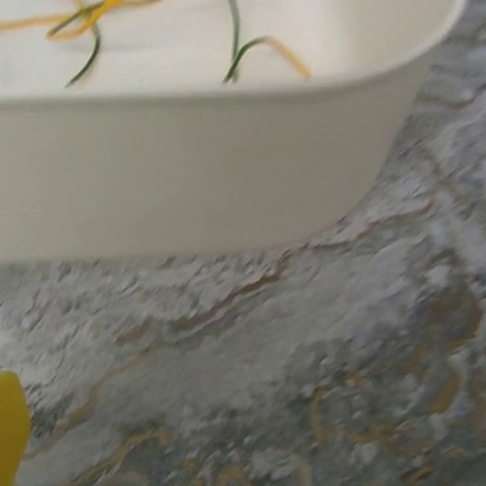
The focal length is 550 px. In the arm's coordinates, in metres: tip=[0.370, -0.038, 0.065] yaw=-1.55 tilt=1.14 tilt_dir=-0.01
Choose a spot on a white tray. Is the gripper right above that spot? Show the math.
White tray: pixel (166, 159)
Where the gripper would land: (276, 462)
Offset right in the image ≈ -0.027 m
Offset up in the image ≈ 0.048 m
Image right, in the arm's axes = (cos(yaw), sin(yaw)) = (cos(-1.55), sin(-1.55)) = (0.021, -1.000)
Image up, in the arm's axes = (-sin(yaw), cos(yaw)) = (1.000, 0.021)
Move = offset right · image right + offset up · image up = -0.027 · (0.021, -1.000) + 0.048 · (1.000, 0.021) = (0.047, 0.028) m
Target = tip + move = (0.370, -0.038) + (0.047, 0.028) = (0.417, -0.010) m
Distance to move = √(0.047² + 0.028²) = 0.055 m
Lined up (within 0.02 m)? 0.055 ≥ 0.02, so no
